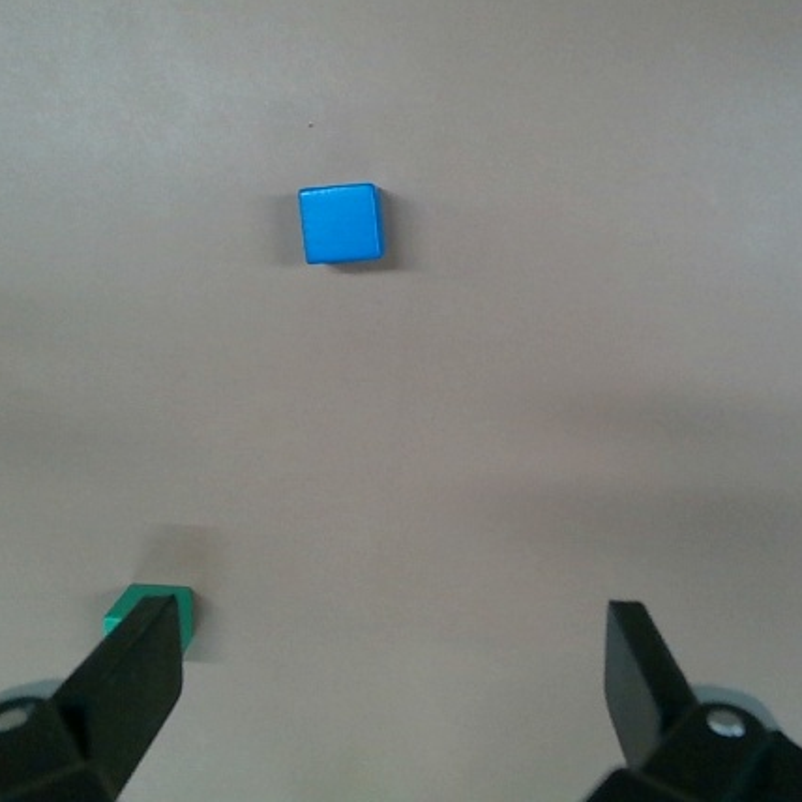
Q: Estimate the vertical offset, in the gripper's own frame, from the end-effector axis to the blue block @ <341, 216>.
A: 114 mm up
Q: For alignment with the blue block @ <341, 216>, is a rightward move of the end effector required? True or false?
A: False
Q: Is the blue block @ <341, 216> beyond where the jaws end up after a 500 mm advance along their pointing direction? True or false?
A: False
